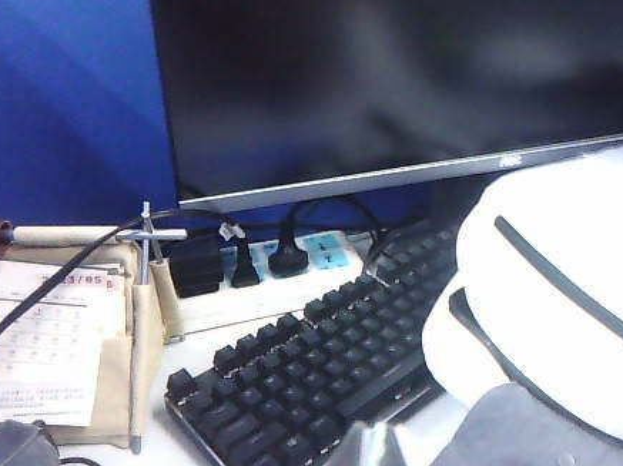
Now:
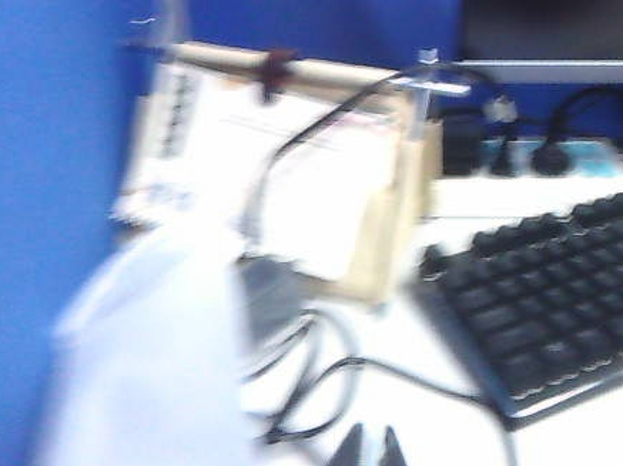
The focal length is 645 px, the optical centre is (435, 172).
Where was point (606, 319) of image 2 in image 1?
[335, 404]
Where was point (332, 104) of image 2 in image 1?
[57, 264]
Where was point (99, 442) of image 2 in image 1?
out of view
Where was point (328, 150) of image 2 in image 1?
[61, 305]
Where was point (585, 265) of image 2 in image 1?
[316, 359]
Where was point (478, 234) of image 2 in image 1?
[221, 350]
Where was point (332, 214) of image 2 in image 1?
[73, 365]
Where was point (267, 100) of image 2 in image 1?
out of view
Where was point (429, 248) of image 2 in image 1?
[174, 376]
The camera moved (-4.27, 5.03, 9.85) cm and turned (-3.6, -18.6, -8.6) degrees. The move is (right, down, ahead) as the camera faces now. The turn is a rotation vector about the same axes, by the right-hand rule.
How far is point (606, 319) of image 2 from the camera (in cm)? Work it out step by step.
Match in image 1: (335, 404)
Lens distortion: small
Without the rotation = (335, 404) rotated by (3.6, 18.6, 8.6) degrees = (515, 357)
Parallax in x = 515 - 606 = -91 px
Pixels from centre = 515 - 435 = 80 px
Depth = (focal length × move right - pixels from centre × move ahead) / parallax = (645 × (-4.27) - 80 × 9.85) / (-91) = (-2754.15 - 788) / (-91) = -3542.15 / (-91) = 38.9 cm
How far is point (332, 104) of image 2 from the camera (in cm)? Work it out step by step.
Match in image 1: (57, 264)
Lens distortion: small
Without the rotation = (57, 264) rotated by (3.6, 18.6, 8.6) degrees = (296, 178)
Parallax in y = 178 - 104 = 74 px
Pixels from centre = 178 - 172 = 6 px
Depth = (focal length × move down - pixels from centre × move ahead) / parallax = (645 × 5.03 - 6 × 9.85) / 74 = (3244.35 - 59.1) / 74 = 3185.25 / 74 = 43.0 cm
